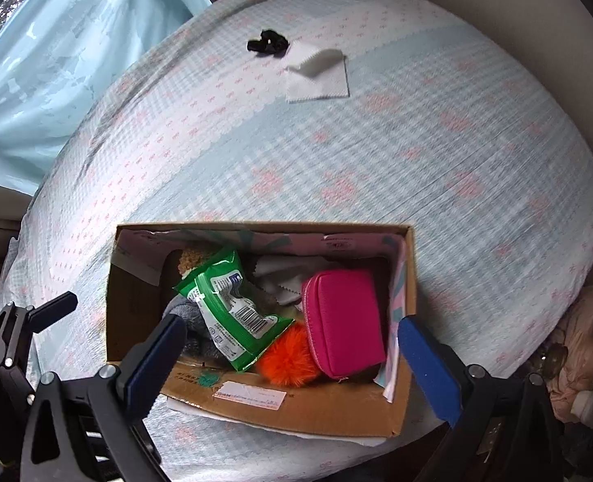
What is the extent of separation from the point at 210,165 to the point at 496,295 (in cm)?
42.2

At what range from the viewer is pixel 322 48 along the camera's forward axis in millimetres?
316

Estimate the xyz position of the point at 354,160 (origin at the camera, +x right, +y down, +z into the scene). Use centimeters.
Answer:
(7.4, -10.2, 29.8)

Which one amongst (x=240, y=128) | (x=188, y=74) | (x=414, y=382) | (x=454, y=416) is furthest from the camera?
(x=188, y=74)

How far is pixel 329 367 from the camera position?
195 millimetres

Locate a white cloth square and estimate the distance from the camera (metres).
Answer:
[318,76], 0.336 metres

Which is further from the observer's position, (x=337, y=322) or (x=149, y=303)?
(x=149, y=303)

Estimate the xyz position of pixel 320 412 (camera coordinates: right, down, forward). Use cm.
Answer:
(2.1, 14.3, 17.3)

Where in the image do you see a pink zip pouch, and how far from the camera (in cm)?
(343, 318), 20.4 cm

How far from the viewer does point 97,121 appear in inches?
17.88

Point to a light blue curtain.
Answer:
(44,68)

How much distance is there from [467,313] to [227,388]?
267 millimetres

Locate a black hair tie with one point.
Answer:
[267, 42]

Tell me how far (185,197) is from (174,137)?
0.441 ft

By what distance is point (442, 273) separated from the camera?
0.241 meters

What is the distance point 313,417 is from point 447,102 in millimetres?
425

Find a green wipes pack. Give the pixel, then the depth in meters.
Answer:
(229, 306), 0.208 meters

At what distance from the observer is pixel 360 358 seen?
198mm

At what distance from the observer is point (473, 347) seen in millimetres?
211

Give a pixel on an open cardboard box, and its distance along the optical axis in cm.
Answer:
[290, 412], 17.4 cm

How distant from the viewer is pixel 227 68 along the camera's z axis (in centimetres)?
39.4

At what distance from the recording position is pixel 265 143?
335mm

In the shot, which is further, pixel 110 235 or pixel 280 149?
pixel 110 235
